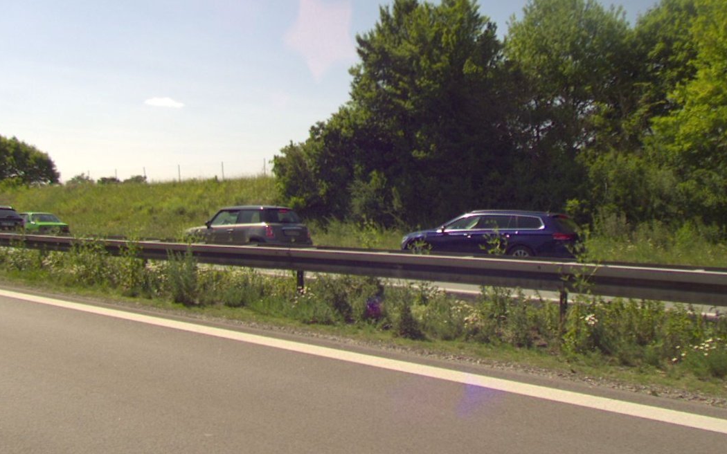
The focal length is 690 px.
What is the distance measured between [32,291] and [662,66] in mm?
32529

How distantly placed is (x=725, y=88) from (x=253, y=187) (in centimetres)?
2997

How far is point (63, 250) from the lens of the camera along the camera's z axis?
45.1 ft

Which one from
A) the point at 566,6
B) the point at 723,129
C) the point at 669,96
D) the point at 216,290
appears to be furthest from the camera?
the point at 669,96

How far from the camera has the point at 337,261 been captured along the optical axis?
30.9ft

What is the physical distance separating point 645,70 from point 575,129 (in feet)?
14.1

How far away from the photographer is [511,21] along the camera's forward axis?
248cm

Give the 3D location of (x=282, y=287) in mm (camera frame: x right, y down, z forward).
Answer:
(-1278, 922, 10835)

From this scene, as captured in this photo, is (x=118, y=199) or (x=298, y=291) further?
(x=118, y=199)

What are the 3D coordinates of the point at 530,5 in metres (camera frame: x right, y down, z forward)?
(0.59, -0.76, 2.46)

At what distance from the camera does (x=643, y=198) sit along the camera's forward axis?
96.6 ft

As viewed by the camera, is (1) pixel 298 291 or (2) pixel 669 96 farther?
(2) pixel 669 96

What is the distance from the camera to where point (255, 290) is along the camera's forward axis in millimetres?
10233

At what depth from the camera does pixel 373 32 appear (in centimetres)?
292

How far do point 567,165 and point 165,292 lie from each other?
78.9ft

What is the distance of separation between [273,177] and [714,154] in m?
27.9

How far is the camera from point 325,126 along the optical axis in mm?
38820

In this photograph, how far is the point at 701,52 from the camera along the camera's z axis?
32.7 meters

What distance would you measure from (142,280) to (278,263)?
2937mm

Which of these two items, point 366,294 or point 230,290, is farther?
point 230,290

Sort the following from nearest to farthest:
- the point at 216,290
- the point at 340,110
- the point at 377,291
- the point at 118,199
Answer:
the point at 377,291
the point at 216,290
the point at 340,110
the point at 118,199

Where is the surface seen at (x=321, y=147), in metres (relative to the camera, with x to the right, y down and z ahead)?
(-2.44, -4.36, 38.89)

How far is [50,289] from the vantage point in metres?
11.8
